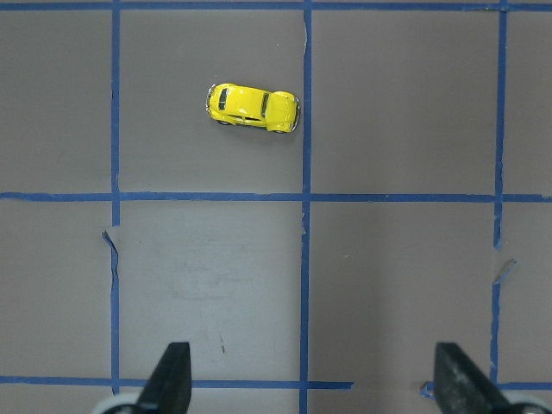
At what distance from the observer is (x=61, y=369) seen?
1.674 feet

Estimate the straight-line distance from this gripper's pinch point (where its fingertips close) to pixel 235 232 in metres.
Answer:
0.351

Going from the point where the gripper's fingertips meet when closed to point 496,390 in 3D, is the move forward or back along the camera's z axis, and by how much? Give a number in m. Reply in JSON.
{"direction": "back", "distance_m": 0.048}

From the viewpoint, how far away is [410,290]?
0.504 metres

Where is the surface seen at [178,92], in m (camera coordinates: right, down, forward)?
(-0.128, -0.143, 0.500)

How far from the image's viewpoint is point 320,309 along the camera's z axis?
0.506 metres

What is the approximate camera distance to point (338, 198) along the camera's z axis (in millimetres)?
502

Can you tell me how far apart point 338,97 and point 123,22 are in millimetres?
284

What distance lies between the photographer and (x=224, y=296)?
1.661 feet

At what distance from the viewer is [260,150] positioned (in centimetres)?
50.3

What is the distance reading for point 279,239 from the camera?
50.4cm

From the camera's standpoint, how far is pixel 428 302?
50.4 cm

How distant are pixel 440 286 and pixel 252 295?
238 millimetres

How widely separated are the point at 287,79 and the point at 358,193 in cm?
16.8

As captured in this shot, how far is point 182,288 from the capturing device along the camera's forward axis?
1.661 feet

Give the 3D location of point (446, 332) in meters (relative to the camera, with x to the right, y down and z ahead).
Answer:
(0.211, 0.160, 0.505)

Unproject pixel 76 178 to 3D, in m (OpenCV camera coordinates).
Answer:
(-0.257, -0.035, 0.503)

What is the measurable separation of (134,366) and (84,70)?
38.1cm

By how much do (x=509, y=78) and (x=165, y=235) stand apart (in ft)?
1.553

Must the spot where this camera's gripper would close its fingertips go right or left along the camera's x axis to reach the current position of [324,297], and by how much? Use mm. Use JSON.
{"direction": "right", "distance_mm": 45}

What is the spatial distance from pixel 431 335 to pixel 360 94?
1.042ft

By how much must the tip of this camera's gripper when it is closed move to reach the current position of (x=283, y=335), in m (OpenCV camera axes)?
(-0.007, 0.105, 0.347)
